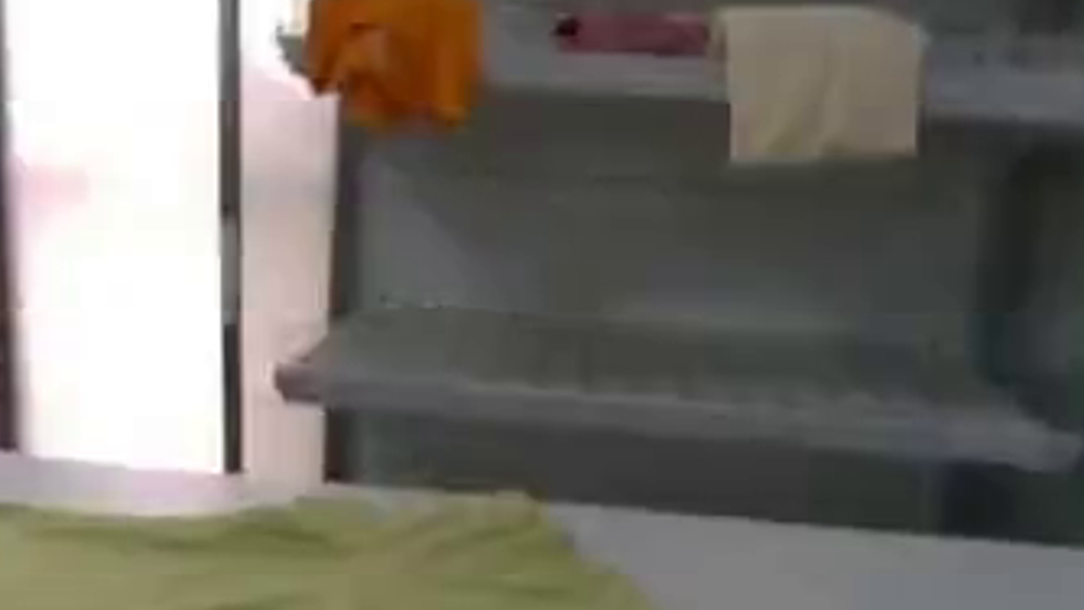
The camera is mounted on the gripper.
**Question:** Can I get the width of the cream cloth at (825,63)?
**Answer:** About 19.1 cm.

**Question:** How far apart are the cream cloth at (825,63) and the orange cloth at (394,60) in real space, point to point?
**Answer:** About 43.8 cm.

